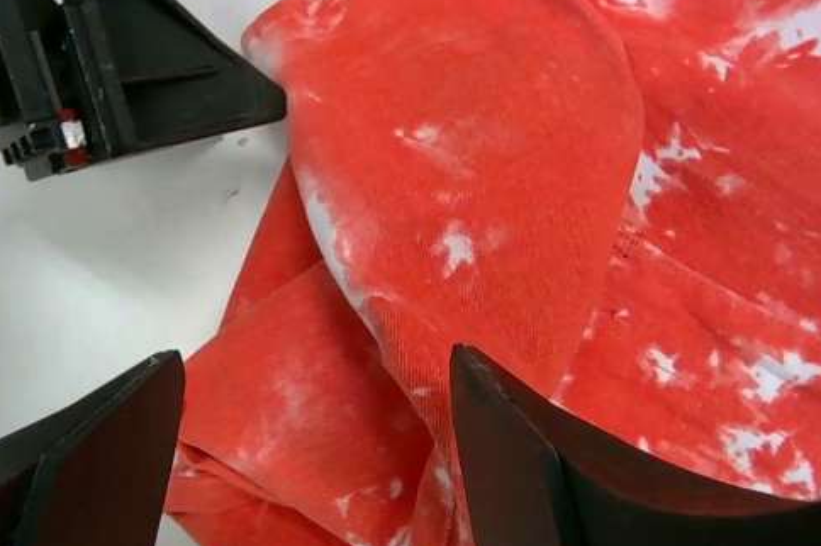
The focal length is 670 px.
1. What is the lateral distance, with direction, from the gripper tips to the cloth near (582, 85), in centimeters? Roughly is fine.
9 to the right
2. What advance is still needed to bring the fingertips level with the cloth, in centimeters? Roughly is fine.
12
